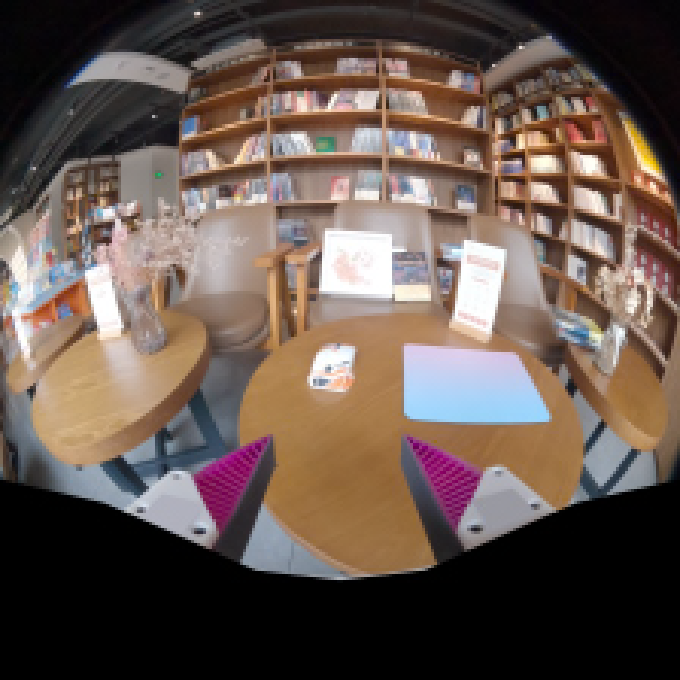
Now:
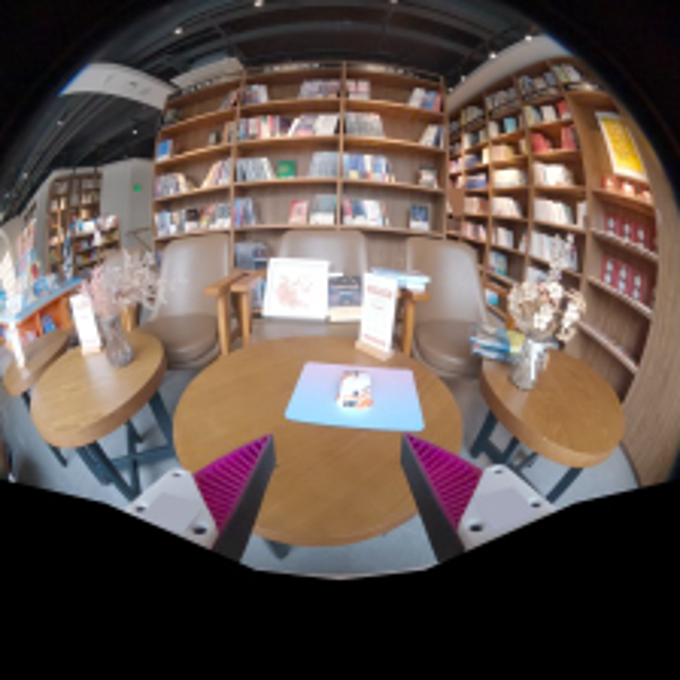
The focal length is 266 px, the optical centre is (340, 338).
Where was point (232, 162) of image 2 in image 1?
[267, 136]
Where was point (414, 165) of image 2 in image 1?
[457, 145]
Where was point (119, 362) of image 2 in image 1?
[148, 348]
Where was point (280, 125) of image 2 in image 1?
[318, 100]
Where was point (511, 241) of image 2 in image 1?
[550, 228]
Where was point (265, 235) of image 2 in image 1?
[305, 212]
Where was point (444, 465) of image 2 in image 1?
on the gripper
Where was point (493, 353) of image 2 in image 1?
[576, 338]
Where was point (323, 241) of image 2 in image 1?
[381, 213]
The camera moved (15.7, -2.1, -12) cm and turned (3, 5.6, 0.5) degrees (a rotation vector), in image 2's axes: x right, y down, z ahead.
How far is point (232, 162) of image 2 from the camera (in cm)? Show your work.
In image 1: (267, 136)
Lens distortion: too large to triangulate
Depth ≈ 160.5 cm
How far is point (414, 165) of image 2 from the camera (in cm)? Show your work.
In image 1: (457, 145)
Lens distortion: too large to triangulate
Depth ≈ 192.2 cm
